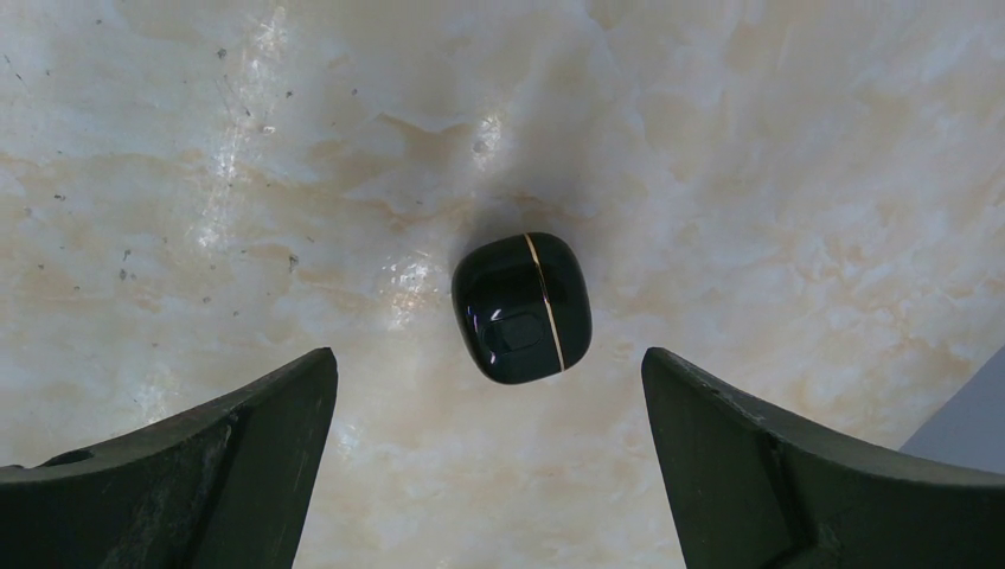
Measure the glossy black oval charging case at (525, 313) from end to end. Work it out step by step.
Actual size ~ 5.0 cm
Edge pixels: (501, 241), (546, 375)
Size in pixels = sqrt((546 - 501)**2 + (375 - 241)**2) = 141 px
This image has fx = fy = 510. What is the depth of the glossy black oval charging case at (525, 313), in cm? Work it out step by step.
Distance = focal length * actual size / size in pixels = 510 * 5.0 / 141 = 18.1 cm
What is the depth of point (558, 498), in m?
0.24
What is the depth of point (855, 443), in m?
0.08
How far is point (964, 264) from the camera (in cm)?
22.1
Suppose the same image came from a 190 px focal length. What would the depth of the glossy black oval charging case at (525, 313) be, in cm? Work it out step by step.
Distance = focal length * actual size / size in pixels = 190 * 5.0 / 141 = 6.7 cm
